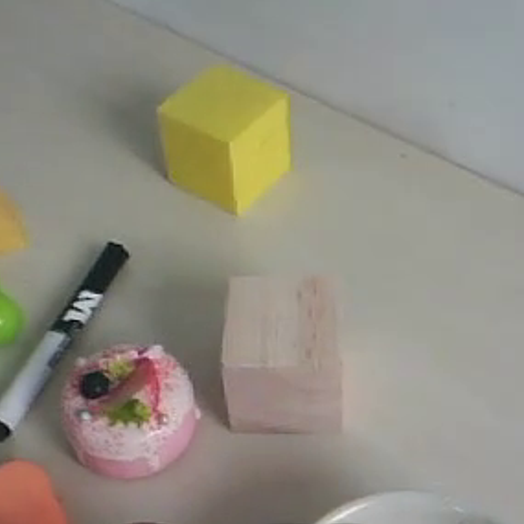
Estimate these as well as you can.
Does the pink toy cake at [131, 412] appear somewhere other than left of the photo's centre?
no
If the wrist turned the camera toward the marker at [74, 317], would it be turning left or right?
left
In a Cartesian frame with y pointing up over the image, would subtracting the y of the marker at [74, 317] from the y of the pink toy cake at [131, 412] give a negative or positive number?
negative
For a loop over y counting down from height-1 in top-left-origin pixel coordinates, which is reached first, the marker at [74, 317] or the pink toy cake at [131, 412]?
the pink toy cake
